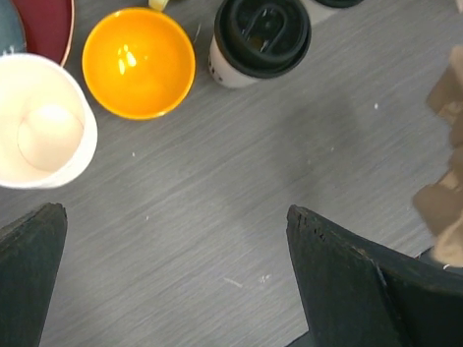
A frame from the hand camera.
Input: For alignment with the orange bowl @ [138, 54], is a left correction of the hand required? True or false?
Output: true
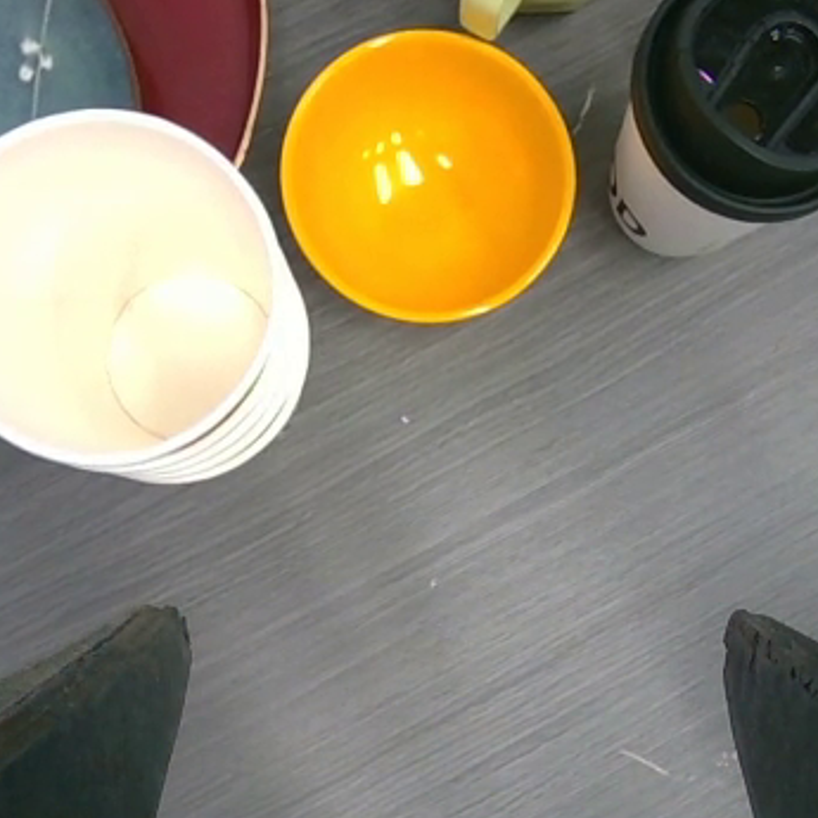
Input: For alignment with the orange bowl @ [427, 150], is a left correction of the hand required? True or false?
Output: true
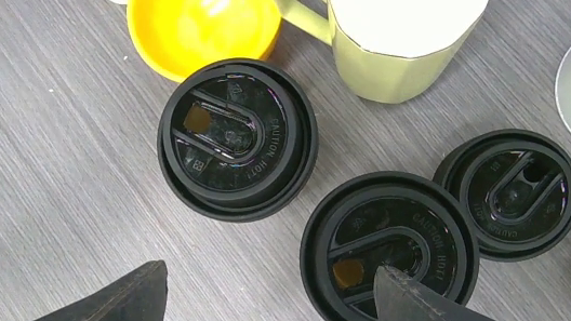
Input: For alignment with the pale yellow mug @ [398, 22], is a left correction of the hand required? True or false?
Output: false
